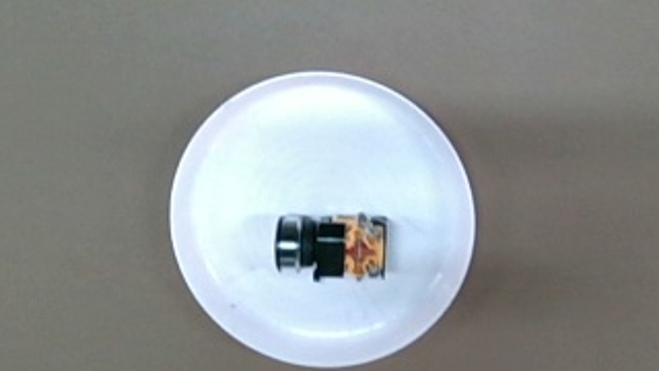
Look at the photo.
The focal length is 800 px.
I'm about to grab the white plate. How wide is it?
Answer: Just about 18.4 centimeters.
